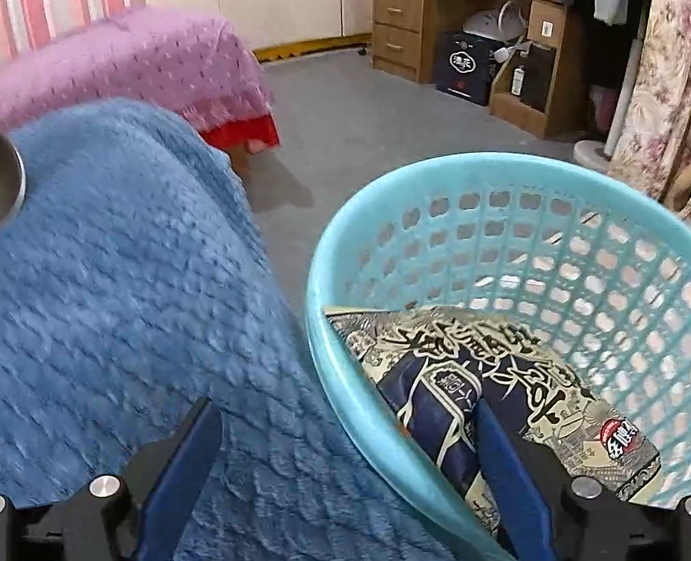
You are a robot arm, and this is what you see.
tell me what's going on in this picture a gripper is reaching toward a printed packet in a plastic basket beside a blanket-covered surface, with a room and furniture behind.
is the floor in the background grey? yes, the floor back there is grey.
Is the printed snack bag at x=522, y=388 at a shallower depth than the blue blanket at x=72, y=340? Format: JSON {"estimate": true}
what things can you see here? there's a plastic basket, a printed packet, a quilted blanket, a pink cover with a red edge, wooden furniture with drawers, a dark box, floral fabric and two gripper fingers.
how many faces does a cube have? a cube has six faces.
